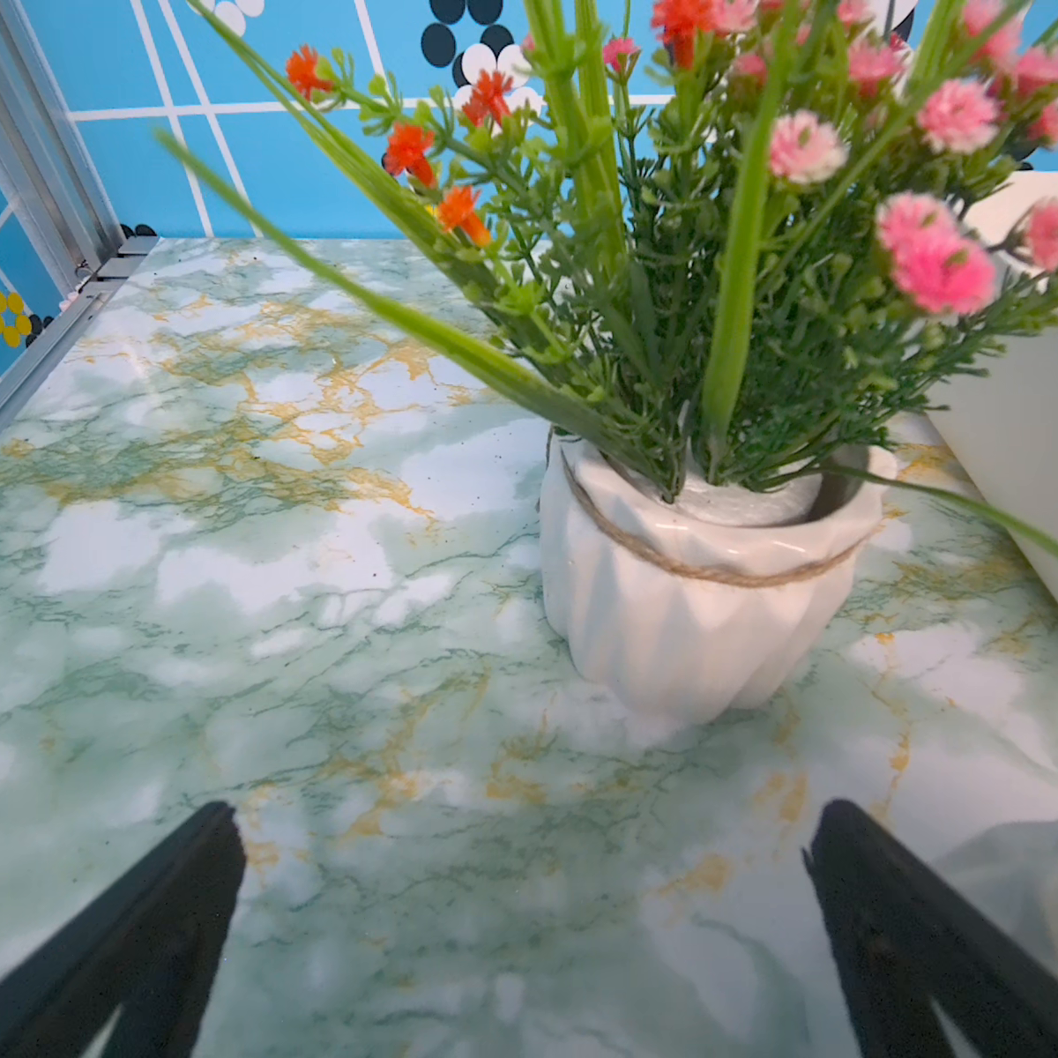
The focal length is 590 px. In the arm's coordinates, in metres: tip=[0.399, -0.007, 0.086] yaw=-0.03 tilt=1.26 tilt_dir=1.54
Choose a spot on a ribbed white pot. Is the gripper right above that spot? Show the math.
Ribbed white pot: at (696, 587)
Where the gripper would land: (508, 940)
Error right in the picture ≈ 0.042 m
Error up in the picture ≈ 0.052 m
Picture right, in the arm's axes = (cos(yaw), sin(yaw)) = (cos(-0.03), sin(-0.03)) = (1.000, -0.030)
Picture up, in the arm's axes = (-sin(yaw), cos(yaw)) = (0.030, 1.000)
Move = error right × picture right + error up × picture up = 0.042 × (1.000, -0.030) + 0.052 × (0.030, 1.000) = (0.044, 0.051) m
Target = tip + move = (0.399, -0.007) + (0.044, 0.051) = (0.443, 0.044) m
Length of the move = √(0.044² + 0.051²) = 0.067 m
Lined up (within 0.02 m)? 0.067 ≥ 0.02, so no
